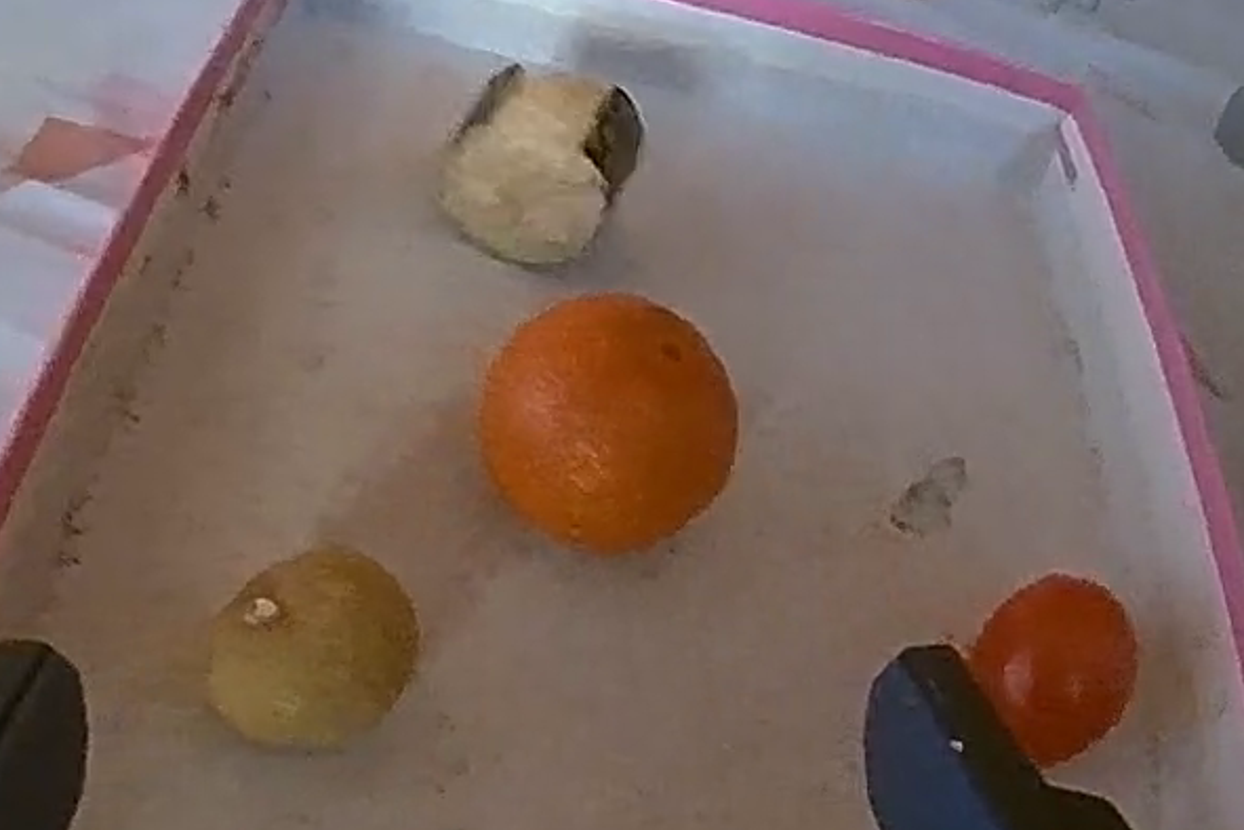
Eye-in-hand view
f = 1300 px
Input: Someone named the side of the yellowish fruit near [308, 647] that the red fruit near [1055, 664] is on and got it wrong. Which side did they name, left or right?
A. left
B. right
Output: A
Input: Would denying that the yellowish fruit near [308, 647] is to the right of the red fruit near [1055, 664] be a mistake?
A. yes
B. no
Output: B
